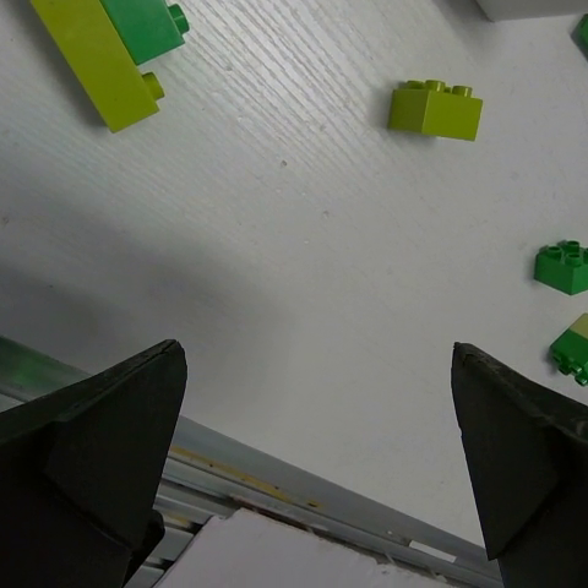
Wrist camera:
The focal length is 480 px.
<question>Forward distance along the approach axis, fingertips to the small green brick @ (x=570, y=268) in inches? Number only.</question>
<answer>4.9</answer>
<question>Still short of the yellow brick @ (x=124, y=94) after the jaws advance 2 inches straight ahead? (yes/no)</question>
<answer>yes</answer>
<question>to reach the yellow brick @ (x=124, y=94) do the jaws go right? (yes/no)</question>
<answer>no</answer>
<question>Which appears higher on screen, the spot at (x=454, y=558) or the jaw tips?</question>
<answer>the jaw tips</answer>
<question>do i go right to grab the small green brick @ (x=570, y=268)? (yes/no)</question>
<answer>yes</answer>
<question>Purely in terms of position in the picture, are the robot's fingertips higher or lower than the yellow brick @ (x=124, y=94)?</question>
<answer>lower</answer>
